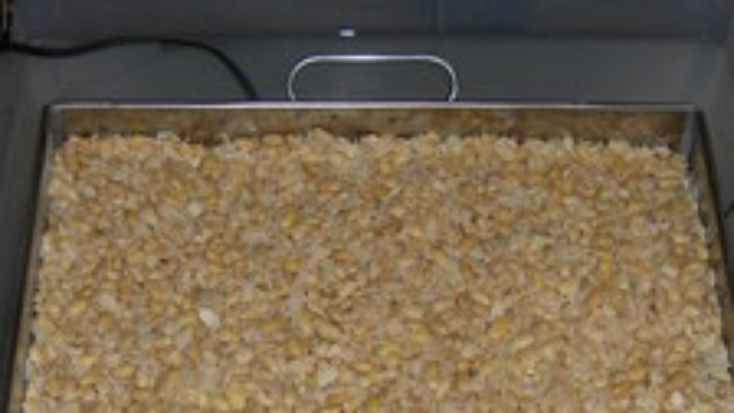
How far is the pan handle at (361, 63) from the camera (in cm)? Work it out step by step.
Edges: (286, 78), (459, 80)
True span ≈ 9.4 cm
Apparent span = √((459 − 286)² + (80 − 78)²) = 173 px
Focal length ≈ 1730 px
Depth = focal length × true span ÷ apparent span = 1730 × 9.4 ÷ 173 = 94.0 cm
